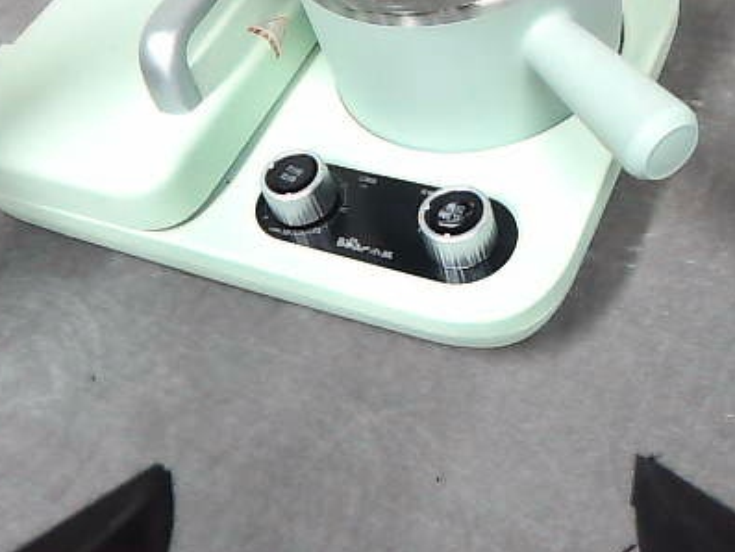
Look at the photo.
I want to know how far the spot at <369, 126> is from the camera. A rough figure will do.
Depth: 43 centimetres.
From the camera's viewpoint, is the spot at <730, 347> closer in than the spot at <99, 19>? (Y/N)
Y.
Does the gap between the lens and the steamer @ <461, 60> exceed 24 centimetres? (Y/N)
Y.
